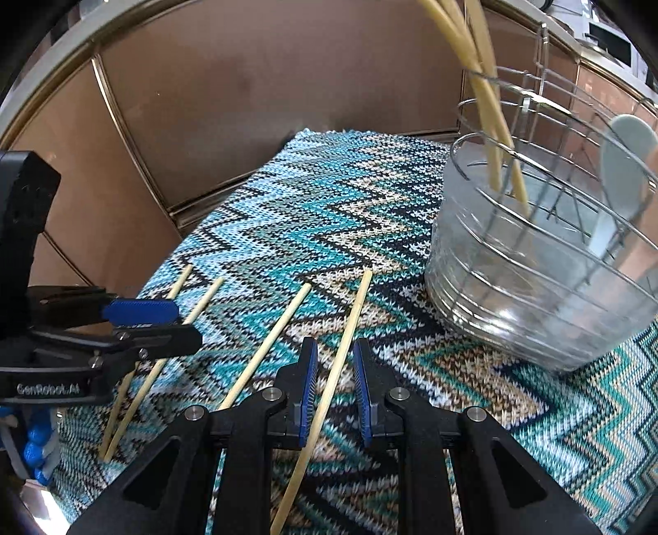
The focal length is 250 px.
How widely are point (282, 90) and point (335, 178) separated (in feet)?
0.567

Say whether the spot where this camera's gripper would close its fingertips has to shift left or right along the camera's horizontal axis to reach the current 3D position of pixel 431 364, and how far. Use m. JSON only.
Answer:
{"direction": "right", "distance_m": 0.052}

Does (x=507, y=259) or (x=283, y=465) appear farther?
(x=283, y=465)

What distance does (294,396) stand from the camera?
8.0cm

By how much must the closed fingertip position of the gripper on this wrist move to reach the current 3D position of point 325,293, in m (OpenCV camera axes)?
(-0.008, -0.028, 0.035)

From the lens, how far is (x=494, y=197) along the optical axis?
72 mm

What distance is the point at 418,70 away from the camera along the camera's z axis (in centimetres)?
29.2

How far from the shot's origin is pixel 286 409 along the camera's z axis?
7.4 cm

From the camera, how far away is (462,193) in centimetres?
8.7

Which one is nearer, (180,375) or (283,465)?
(283,465)

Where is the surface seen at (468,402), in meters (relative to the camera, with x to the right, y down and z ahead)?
(0.073, 0.067, 0.113)

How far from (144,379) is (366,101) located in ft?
1.438

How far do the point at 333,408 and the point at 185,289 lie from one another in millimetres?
147

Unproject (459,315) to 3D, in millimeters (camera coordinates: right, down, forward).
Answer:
(68, 20, 127)

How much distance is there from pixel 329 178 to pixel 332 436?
0.741 feet

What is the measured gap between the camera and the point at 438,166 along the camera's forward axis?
23.9cm

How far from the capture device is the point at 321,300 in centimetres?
16.2

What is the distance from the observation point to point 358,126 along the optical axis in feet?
1.157

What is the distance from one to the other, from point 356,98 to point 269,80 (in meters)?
0.136

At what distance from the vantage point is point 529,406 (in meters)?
0.101

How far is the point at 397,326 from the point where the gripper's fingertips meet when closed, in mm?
40

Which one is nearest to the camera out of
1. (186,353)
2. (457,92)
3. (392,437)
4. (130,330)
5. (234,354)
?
(392,437)

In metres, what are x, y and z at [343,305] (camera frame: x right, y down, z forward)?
(0.005, 0.016, 0.158)

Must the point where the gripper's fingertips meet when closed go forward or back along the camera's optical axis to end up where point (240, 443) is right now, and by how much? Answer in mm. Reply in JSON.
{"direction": "back", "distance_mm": 74}

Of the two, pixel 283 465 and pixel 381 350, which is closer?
pixel 283 465

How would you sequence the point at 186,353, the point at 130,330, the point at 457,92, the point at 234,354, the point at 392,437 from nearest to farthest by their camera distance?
the point at 392,437
the point at 130,330
the point at 186,353
the point at 234,354
the point at 457,92

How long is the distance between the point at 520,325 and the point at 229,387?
0.164 metres
